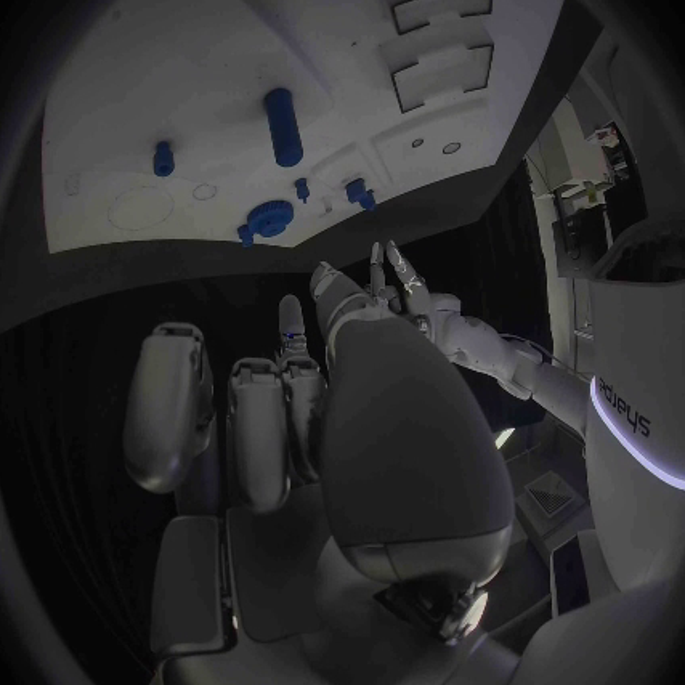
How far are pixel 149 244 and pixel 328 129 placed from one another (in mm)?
230

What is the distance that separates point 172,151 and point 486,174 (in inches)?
17.06

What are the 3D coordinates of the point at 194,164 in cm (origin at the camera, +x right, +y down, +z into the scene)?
(-10.6, -10.6, 11.6)

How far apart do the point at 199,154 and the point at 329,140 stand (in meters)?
0.114

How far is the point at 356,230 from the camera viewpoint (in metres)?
0.464

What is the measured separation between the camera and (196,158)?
111 mm

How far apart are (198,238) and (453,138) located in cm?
32.6

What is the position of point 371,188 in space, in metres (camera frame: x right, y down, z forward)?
(0.041, -0.173, 0.274)

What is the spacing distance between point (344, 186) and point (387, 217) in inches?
8.46

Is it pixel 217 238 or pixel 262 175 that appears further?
pixel 217 238

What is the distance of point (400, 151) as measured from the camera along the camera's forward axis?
20.2 centimetres

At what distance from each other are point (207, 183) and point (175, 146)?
0.175ft

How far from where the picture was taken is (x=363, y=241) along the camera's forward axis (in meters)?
0.578

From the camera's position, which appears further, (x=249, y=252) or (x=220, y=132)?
(x=249, y=252)

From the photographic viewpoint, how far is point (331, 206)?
0.990 ft

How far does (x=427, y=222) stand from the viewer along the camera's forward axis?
538 millimetres

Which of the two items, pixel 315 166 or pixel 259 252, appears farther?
pixel 259 252

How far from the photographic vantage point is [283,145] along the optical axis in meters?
0.100

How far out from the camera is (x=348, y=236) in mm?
496

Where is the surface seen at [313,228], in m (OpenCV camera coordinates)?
(-0.052, -0.167, 0.376)

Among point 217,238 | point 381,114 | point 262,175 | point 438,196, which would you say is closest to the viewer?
point 381,114

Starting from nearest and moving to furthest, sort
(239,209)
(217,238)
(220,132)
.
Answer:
1. (220,132)
2. (239,209)
3. (217,238)

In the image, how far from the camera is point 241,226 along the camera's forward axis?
26.4 cm
